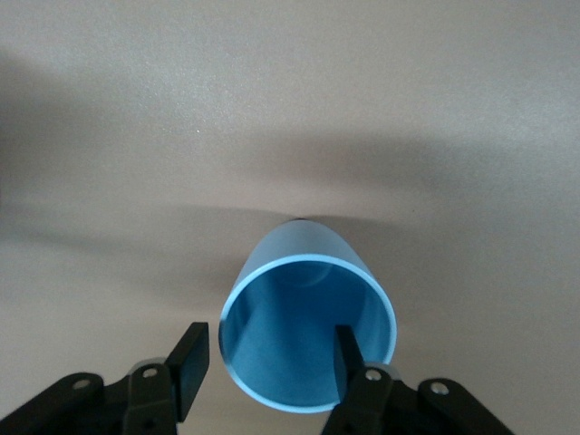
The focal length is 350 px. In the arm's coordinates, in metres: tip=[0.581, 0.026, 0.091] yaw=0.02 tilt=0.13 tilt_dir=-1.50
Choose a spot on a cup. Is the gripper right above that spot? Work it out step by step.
Cup: at (304, 273)
Where the gripper would land: (277, 283)
Offset right in the picture ≈ 0.019 m
Offset up in the picture ≈ 0.004 m
Picture right, in the arm's axes = (cos(yaw), sin(yaw)) = (cos(0.02), sin(0.02)) = (1.000, 0.020)
Picture up, in the arm's axes = (-sin(yaw), cos(yaw)) = (-0.020, 1.000)
Move = offset right · picture right + offset up · picture up = 0.019 · (1.000, 0.020) + 0.004 · (-0.020, 1.000) = (0.019, 0.004) m
Target = tip + move = (0.581, 0.026) + (0.019, 0.004) = (0.600, 0.030) m
Distance to move = √(0.019² + 0.004²) = 0.019 m
Lined up (within 0.02 m)? 0.019 < 0.02, so yes
